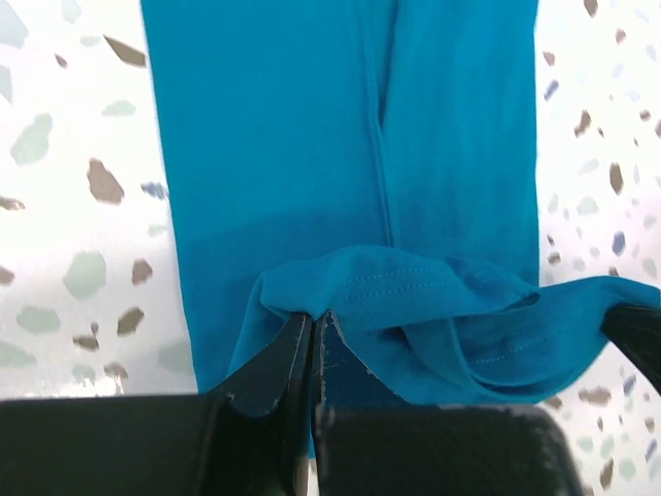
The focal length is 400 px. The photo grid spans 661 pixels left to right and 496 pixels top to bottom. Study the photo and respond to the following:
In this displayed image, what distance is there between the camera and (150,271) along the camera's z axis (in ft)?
0.600

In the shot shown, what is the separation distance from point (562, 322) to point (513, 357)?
2.4cm

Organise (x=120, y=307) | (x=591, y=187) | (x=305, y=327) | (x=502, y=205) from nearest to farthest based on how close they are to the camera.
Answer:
(x=305, y=327) < (x=120, y=307) < (x=502, y=205) < (x=591, y=187)

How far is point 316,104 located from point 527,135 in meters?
0.137

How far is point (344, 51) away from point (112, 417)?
210 millimetres

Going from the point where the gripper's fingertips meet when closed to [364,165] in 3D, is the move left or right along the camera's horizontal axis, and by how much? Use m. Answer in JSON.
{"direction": "right", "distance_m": 0.022}

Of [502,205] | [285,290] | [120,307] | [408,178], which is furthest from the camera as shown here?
[502,205]

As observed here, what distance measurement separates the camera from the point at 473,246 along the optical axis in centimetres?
23.2

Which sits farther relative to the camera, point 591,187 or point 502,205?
point 591,187

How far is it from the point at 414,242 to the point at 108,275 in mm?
150

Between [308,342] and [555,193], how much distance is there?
0.222 m

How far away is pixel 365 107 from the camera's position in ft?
0.690

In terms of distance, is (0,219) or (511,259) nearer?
(0,219)

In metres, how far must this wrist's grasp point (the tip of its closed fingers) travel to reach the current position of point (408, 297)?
0.038

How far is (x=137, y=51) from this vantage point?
17.8 cm

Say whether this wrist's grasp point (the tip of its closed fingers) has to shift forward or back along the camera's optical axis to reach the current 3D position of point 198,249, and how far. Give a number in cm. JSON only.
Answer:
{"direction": "forward", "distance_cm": 3.9}

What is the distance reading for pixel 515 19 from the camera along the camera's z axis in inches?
9.52

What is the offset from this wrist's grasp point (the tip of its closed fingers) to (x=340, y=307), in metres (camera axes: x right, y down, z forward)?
(0.009, -0.003, 0.006)

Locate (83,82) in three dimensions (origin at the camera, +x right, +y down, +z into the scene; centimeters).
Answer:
(-10.9, -7.3, 17.1)

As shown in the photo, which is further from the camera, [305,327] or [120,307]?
[120,307]

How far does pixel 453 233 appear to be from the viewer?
0.748 ft

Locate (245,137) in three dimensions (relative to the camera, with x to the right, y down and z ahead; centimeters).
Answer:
(-4.4, -5.4, 19.1)

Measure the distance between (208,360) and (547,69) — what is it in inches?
10.45

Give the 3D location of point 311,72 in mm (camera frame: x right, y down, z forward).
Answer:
(-13, -89, 201)

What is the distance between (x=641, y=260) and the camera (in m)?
0.289

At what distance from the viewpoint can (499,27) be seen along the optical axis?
23.8cm

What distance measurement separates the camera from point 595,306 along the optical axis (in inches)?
6.60
